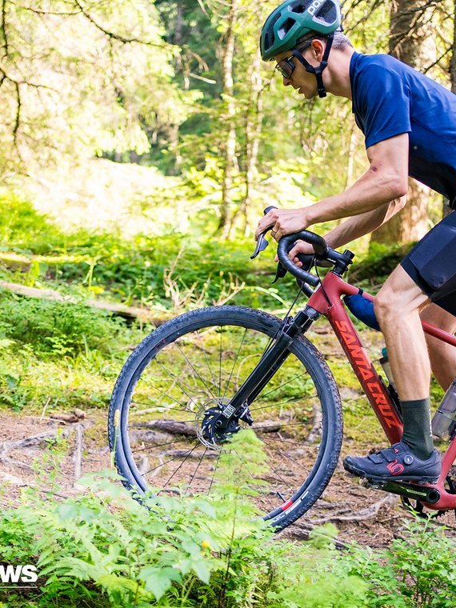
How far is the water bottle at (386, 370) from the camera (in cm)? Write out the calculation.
Edge pixels: (384, 347), (394, 389)
True span ~ 20.7 cm
Span in pixels = sqrt((394 - 384)**2 + (389 - 347)**2) = 43 px
Focal length ~ 710 px
Distance from the camera = focal length * true span / span in pixels = 710 * 20.7 / 43 = 341.8 cm
